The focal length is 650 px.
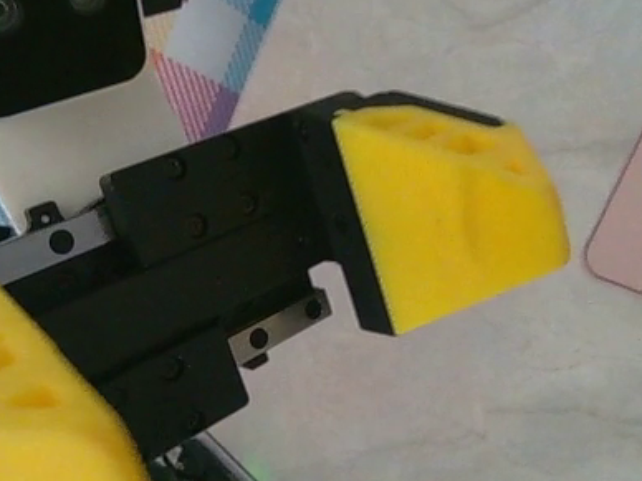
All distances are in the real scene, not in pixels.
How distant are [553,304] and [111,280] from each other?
0.361 metres

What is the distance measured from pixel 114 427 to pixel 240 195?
0.095 metres

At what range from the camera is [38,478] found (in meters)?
0.073

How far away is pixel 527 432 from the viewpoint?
43.6 cm

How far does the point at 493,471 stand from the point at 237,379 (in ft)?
1.104

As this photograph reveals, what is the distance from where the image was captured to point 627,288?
337 mm

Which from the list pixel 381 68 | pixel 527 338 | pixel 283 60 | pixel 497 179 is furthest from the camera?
pixel 283 60

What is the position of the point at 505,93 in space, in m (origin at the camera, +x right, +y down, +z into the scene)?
(0.140, -0.111, 0.516)

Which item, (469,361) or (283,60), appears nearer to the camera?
(469,361)

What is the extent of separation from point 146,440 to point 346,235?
72mm

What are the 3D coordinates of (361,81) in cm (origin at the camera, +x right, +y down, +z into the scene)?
(3.7, -14.7, 62.5)

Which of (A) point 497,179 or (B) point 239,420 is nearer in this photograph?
(A) point 497,179

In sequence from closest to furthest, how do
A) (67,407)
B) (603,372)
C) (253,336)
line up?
1. (67,407)
2. (253,336)
3. (603,372)

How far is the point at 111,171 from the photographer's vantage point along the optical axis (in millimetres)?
160

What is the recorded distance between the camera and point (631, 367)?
405mm

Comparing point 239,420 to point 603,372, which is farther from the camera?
point 239,420

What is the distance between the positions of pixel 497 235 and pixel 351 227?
0.151 feet

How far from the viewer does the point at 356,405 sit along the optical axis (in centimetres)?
53.5

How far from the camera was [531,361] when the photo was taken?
1.465 ft

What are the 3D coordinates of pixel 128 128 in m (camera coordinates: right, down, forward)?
(-0.048, -0.028, 0.160)

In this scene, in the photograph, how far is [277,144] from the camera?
17.0 centimetres

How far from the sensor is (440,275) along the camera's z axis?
0.488ft

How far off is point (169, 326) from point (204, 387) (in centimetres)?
1.8
